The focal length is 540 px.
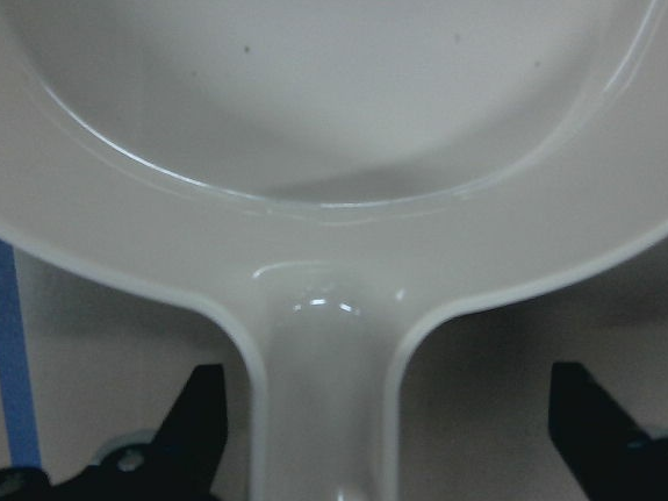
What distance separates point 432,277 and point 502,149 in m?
0.049

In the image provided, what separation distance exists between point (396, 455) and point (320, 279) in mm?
76

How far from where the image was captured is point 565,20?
162mm

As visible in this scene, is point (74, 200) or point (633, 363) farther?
point (633, 363)

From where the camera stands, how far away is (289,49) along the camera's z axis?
0.159 m

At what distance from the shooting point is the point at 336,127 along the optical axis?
165 millimetres

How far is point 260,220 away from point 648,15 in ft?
0.440

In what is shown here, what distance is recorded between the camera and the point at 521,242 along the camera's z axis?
6.25 inches

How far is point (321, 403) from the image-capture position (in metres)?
0.145

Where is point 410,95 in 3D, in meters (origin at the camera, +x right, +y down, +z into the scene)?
(0.023, -0.047, 0.164)

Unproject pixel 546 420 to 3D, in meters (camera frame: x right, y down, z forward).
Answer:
(0.076, 0.060, 0.192)

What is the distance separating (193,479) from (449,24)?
0.453 feet

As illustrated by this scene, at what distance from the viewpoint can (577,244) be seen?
6.03 inches

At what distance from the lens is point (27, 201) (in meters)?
0.137

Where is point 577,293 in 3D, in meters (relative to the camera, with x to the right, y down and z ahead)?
(0.083, 0.015, 0.183)

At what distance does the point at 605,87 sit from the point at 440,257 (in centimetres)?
7.5

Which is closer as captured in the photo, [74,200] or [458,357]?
[74,200]

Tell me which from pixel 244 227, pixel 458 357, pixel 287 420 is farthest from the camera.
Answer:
pixel 458 357

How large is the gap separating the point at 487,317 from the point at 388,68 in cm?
8.8

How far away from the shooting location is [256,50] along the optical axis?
0.158m

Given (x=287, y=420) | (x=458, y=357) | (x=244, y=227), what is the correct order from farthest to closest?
(x=458, y=357) → (x=244, y=227) → (x=287, y=420)

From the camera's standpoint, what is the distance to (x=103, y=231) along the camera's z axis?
5.71 inches
